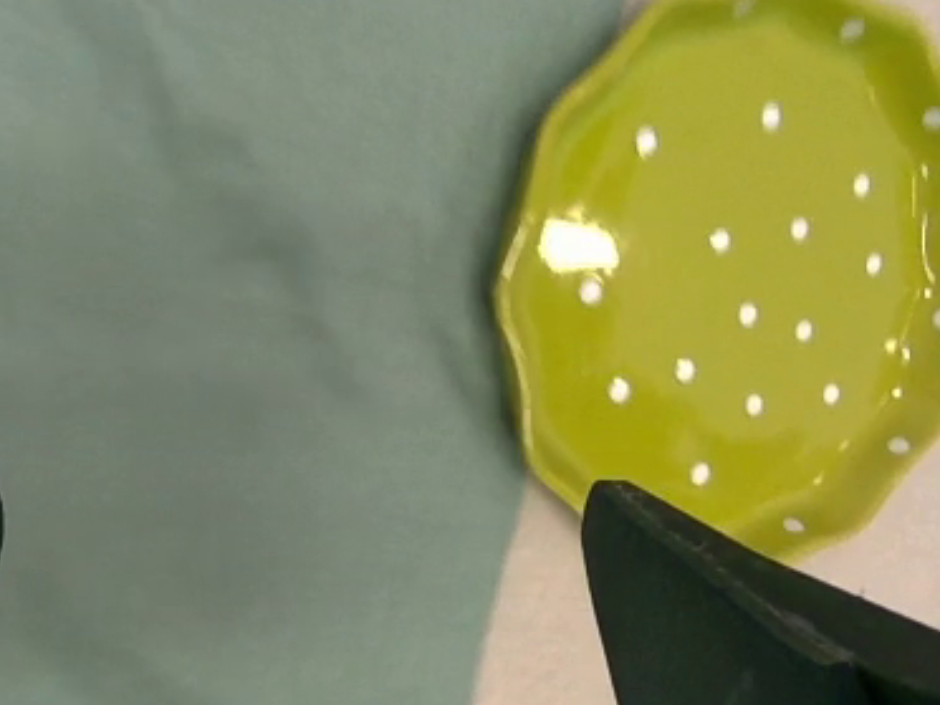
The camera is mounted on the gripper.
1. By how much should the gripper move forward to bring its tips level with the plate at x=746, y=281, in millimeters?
152 mm
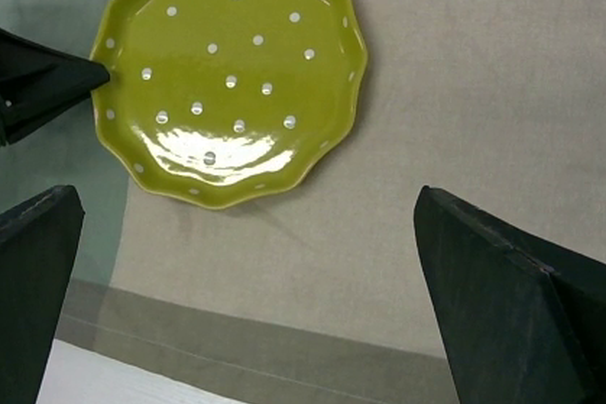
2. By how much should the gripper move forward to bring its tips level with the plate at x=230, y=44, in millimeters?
226 mm
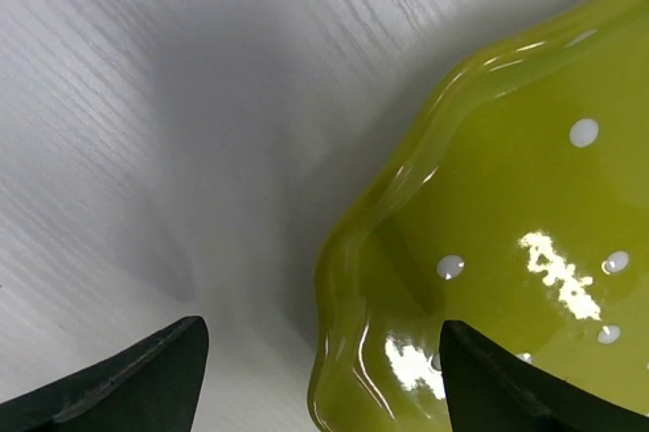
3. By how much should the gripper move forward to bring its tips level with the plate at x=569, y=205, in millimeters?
25 mm
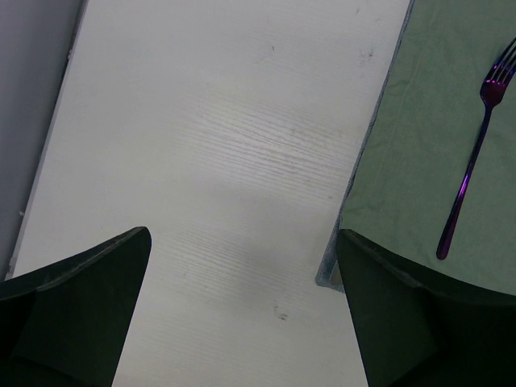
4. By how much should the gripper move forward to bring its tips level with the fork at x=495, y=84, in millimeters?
190 mm
